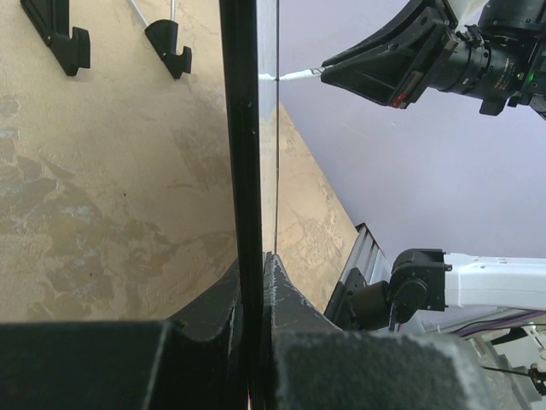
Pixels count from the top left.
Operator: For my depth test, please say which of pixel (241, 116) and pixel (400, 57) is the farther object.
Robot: pixel (400, 57)
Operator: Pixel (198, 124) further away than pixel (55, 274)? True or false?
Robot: true
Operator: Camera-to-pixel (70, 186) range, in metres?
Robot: 0.245 m
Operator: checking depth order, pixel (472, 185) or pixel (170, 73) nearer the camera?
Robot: pixel (170, 73)
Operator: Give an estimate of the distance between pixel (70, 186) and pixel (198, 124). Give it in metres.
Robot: 0.204 m
